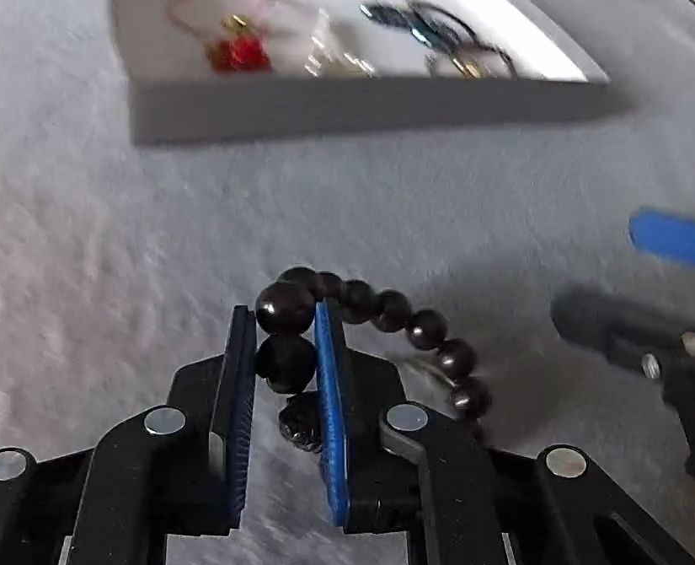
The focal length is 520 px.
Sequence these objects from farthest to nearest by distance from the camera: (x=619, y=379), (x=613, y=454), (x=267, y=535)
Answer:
(x=619, y=379) → (x=613, y=454) → (x=267, y=535)

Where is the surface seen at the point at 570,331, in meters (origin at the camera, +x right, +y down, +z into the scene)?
(0.071, 0.018, 0.155)

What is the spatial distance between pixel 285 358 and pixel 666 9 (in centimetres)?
84.6

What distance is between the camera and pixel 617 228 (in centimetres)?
25.8

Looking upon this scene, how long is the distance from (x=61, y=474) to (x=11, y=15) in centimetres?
29.8

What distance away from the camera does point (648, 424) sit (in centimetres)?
18.8

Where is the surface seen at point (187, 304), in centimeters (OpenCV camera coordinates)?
(-5.4, 0.9, 17.3)

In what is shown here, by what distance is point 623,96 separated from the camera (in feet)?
1.21

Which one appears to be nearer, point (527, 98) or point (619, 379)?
point (619, 379)

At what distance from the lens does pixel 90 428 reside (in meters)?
0.14

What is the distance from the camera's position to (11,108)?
0.20 metres

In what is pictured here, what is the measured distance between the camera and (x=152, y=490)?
6.6cm

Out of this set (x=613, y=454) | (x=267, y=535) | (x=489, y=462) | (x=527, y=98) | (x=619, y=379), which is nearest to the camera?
(x=489, y=462)

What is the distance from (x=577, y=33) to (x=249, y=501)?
1.593ft

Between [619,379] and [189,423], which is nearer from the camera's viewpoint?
[189,423]

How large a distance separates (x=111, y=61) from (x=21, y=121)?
65 mm

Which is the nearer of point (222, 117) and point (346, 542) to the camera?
point (346, 542)

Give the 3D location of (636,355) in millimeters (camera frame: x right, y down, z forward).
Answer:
(82, 24, 131)

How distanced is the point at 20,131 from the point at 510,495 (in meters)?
0.23

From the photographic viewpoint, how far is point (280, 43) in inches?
10.97

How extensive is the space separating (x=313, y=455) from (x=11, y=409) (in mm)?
94

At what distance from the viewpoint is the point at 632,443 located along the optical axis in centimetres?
18.1

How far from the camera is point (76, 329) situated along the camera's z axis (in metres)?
0.15
